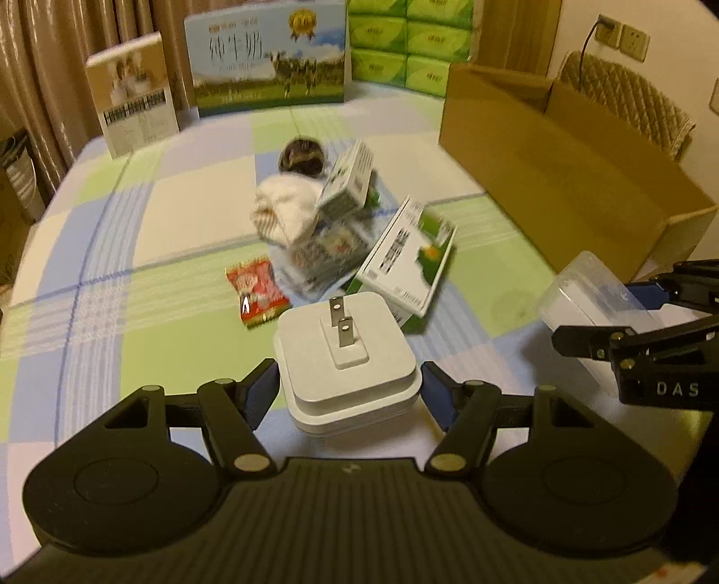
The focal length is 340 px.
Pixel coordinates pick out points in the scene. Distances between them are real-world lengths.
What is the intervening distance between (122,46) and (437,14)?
0.552 m

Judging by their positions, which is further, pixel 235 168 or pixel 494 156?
pixel 235 168

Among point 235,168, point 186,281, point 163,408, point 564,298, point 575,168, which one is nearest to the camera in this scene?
point 163,408

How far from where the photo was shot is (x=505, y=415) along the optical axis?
8.8cm

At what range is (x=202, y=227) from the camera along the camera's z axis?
32.6cm

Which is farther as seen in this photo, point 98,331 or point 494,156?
point 494,156

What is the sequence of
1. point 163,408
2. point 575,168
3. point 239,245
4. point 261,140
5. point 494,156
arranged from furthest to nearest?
point 261,140 → point 494,156 → point 239,245 → point 575,168 → point 163,408

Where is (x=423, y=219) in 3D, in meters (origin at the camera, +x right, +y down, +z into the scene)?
(0.063, -0.058, 0.283)

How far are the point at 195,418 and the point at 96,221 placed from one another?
39.3cm

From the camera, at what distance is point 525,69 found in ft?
2.396

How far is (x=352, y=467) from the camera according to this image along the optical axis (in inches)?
2.38

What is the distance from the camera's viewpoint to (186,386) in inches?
8.53

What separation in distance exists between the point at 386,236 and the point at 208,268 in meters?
0.164

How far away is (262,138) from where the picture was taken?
453 millimetres

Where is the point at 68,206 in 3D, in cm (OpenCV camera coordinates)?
(-42.4, -12.0, 35.7)

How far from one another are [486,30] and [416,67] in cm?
28.7

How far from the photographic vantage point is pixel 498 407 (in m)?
0.086

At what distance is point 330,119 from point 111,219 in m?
0.363

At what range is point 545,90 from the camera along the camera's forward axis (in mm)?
399

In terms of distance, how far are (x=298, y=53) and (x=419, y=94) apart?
10.63 inches

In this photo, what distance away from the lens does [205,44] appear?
408 millimetres

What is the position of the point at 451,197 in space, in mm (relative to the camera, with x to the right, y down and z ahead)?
(115, -103, 368)

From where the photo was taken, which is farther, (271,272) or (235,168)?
(235,168)
